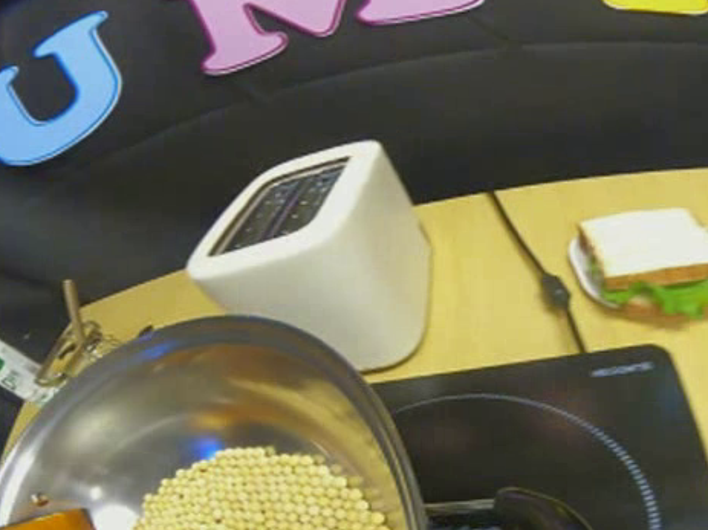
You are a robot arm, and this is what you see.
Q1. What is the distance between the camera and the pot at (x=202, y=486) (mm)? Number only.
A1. 208

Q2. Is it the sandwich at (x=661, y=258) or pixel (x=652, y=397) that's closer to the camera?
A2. pixel (x=652, y=397)

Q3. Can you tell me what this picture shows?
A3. It shows a table with a white toaster, a sandwich, a black cooktop and a shiny metal pan holding small pale yellow beads or beans, with colourful cut-out letters on a black backdrop behind.

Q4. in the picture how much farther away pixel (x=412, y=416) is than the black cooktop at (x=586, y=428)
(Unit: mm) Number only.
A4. 50

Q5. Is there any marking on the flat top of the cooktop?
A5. Yes, a pale curved line made of small dashes is marked on it.

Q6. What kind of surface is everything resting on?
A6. The things are on a light, wood-coloured tabletop.

